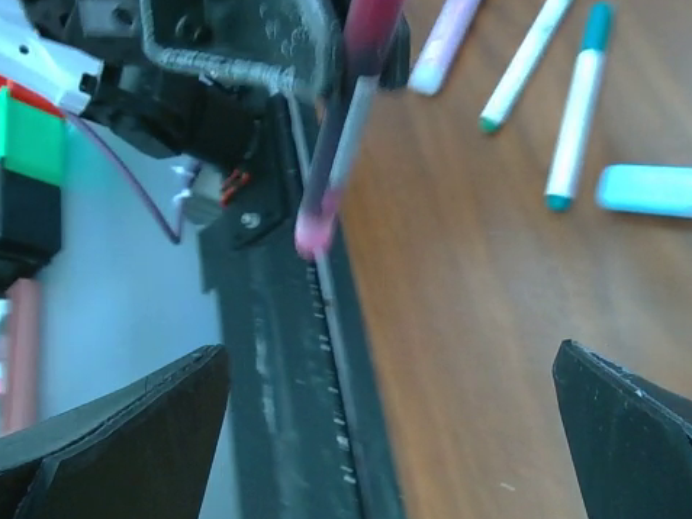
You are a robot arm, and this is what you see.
Which has more distance from the camera: the point at <385, 64> or the point at <483, 392>? Reply in plain English.
=> The more distant is the point at <483, 392>.
The point at <57, 383> and the point at <63, 10>: which of them is farther from the lens? Reply in plain English.
=> The point at <57, 383> is more distant.
What depth would a depth sensor at the camera report for the point at <552, 196> in millimeters? Roughly is fine. Reply in plain English.
=> It's roughly 312 millimetres from the lens.
The point at <280, 73> nearer to the lens than the point at <678, 177>? Write 1 for yes and 0 for no.
=> 1
